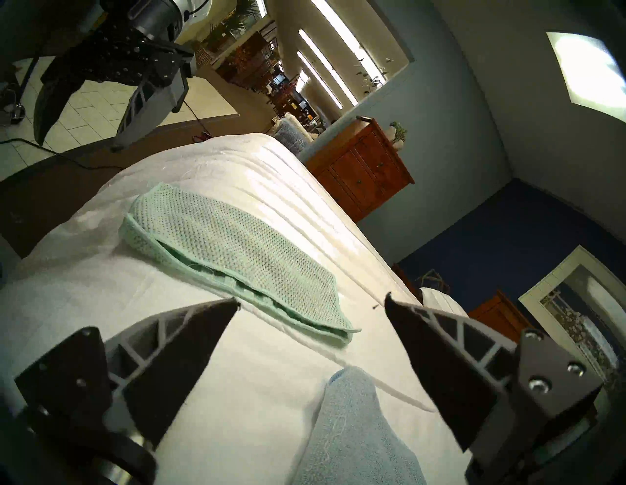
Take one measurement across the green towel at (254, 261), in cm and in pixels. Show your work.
Real size ≈ 27.1 cm
Edge pixels: (132, 203), (339, 302)
Size in the image = √((339 - 132)² + (302 - 203)²) = 229 px
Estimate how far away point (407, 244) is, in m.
2.82
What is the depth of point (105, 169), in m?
1.07
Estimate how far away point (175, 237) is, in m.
0.20
